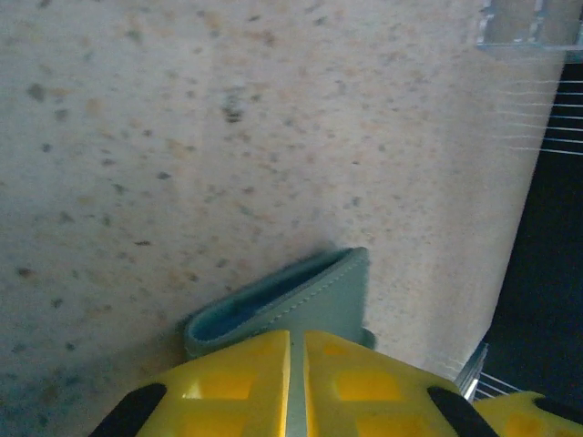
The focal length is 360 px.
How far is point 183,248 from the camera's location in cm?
8.4

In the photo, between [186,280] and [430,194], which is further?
[430,194]

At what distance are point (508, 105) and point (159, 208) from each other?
34.1cm

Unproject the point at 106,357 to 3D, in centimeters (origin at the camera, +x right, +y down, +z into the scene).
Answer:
(-4.0, 3.0, 7.6)

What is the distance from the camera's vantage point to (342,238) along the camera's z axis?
0.463 ft

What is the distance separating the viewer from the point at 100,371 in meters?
0.07

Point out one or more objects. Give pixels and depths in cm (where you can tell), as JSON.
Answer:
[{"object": "card holder", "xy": [301, 297], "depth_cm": 9.9}, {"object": "metal rail", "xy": [474, 363]}]

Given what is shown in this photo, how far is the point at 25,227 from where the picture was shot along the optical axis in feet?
0.19

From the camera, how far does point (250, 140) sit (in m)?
0.09

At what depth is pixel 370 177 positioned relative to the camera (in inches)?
5.79

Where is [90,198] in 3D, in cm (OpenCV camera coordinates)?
(-3.7, -0.4, 6.5)

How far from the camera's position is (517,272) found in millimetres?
630

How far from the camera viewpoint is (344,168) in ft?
0.43

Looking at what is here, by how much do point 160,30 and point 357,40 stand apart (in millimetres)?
72

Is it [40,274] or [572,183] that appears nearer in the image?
[40,274]

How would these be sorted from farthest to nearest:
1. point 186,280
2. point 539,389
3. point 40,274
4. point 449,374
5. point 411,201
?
point 539,389 > point 449,374 > point 411,201 > point 186,280 > point 40,274

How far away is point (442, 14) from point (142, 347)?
0.595 feet

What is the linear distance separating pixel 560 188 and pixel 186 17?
0.70 meters
